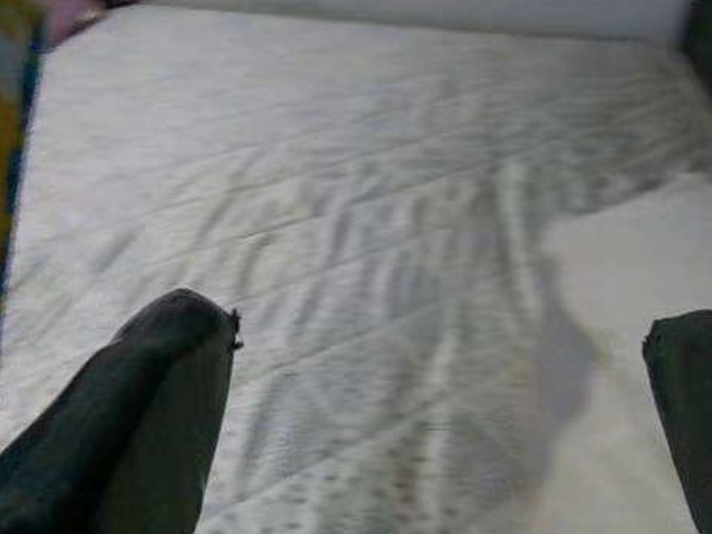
How far from the point at [33, 92] is the pillow at [703, 253]?
(a) 4.1 in
(b) 15.5 in
(c) 7.9 in
-> b
For this image, is the camera closer to the point at [33, 434] or not, when compared with the pillow at [703, 253]?
(a) Yes
(b) No
-> a
Guess how far the point at [319, 469] is from the lens.
(a) 18.1 in
(b) 28.1 in
-> a
the depth at the point at [33, 92]?
(a) 15.5 in
(b) 9.6 in
(c) 3.7 in
(d) 5.9 in
-> b
For the log: distance between the point at [33, 434] and the point at [335, 530]?
(a) 15.5 in
(b) 4.1 in
(c) 2.1 in
(d) 8.0 in
-> a
In this image, which is closer: the point at [270, 124] or the point at [274, 239]?
(a) the point at [270, 124]
(b) the point at [274, 239]
-> b
Distance of the point at [335, 530] from the lens?
(a) 73.0 in
(b) 27.2 in
(c) 44.6 in
(d) 16.6 in
-> d
